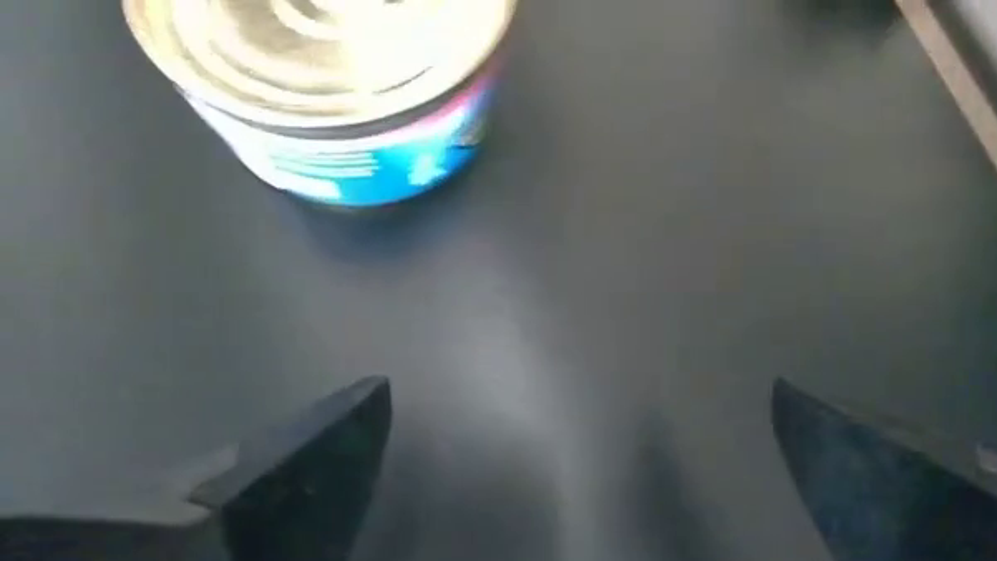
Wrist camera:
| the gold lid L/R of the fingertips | Left. |
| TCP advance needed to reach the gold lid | 31 mm. |
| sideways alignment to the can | 53 mm to the left. |
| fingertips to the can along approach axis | 29 mm. |
